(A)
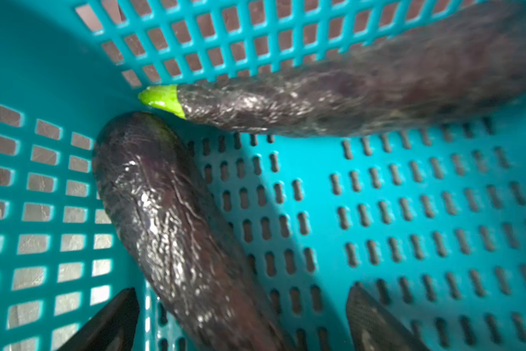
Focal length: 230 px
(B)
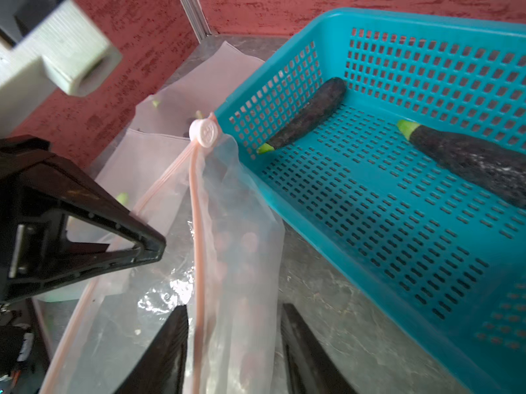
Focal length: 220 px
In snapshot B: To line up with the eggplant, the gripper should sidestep right.
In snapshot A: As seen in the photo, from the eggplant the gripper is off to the right.
